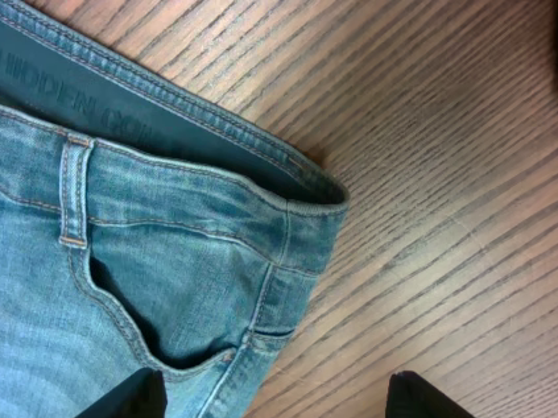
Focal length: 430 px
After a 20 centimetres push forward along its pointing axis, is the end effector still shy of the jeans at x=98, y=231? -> Nope.
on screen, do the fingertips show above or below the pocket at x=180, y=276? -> Below.
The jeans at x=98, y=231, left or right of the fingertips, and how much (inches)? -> Left 3 inches.
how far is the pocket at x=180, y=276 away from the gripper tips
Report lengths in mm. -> ~116 millimetres.
